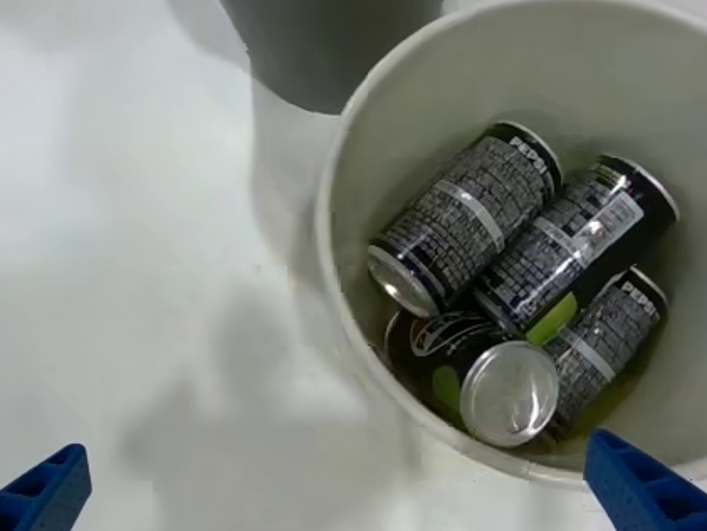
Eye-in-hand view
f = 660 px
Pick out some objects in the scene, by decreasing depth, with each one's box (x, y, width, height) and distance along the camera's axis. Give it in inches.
- black soda can: [546, 267, 122, 170], 13.8 in
- black soda can: [368, 121, 193, 195], 13.6 in
- black soda can: [463, 155, 217, 189], 13.5 in

